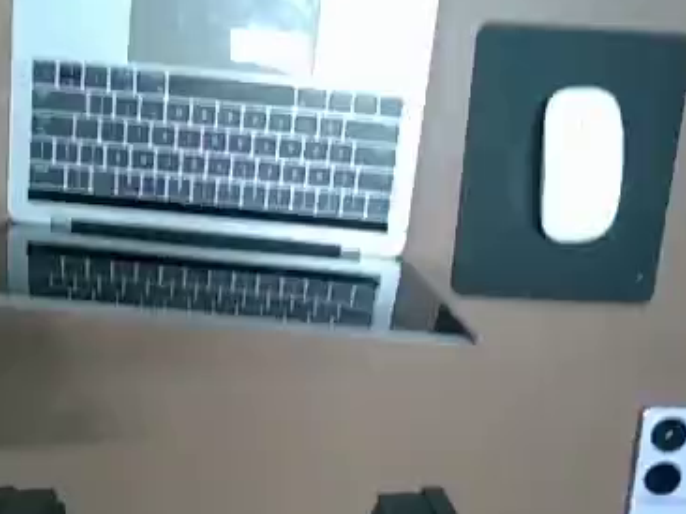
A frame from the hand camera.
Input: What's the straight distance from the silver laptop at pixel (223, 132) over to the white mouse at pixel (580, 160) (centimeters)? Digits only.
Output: 26.2
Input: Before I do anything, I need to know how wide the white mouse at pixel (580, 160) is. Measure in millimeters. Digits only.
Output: 59
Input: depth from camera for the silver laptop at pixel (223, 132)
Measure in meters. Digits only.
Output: 0.539
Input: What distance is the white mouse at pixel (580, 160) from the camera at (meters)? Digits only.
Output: 0.527
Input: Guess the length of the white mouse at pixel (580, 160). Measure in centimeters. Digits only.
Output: 11.5
